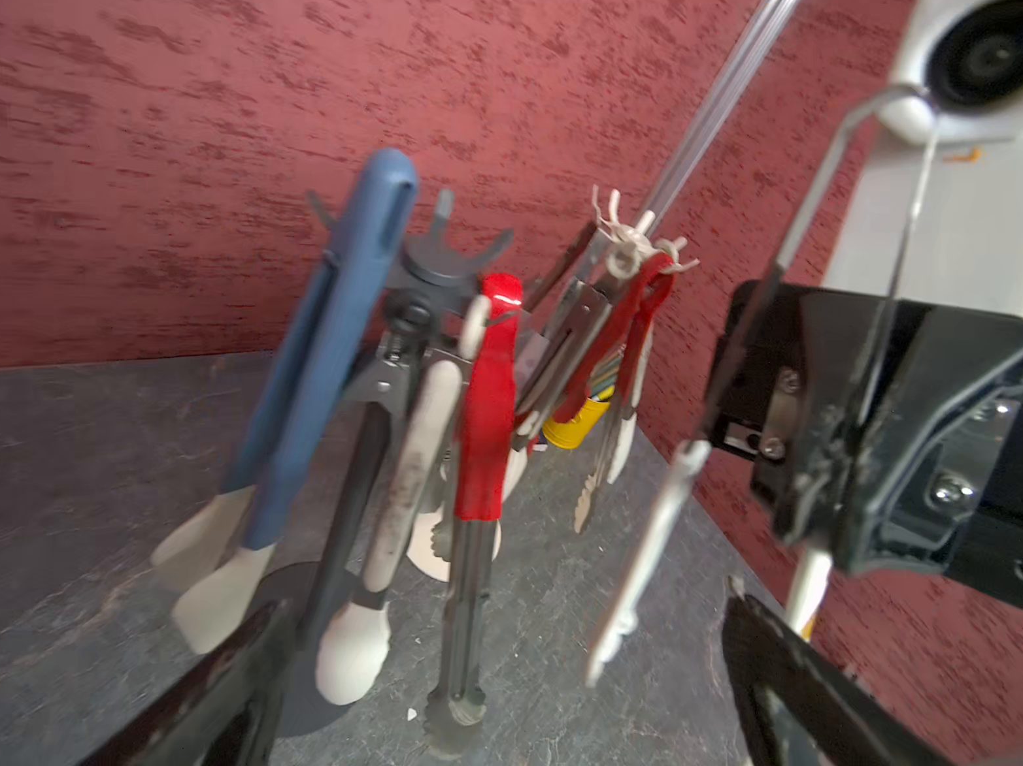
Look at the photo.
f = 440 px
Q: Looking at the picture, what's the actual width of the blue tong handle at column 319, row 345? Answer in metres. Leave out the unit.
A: 0.027
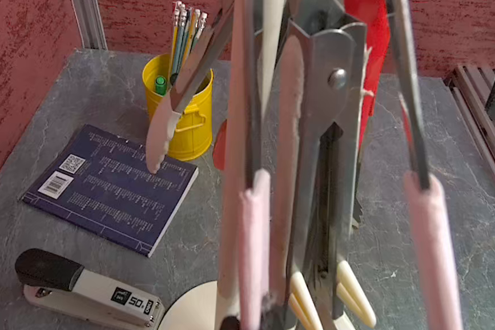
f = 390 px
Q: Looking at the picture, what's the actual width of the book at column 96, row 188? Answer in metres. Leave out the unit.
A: 0.132
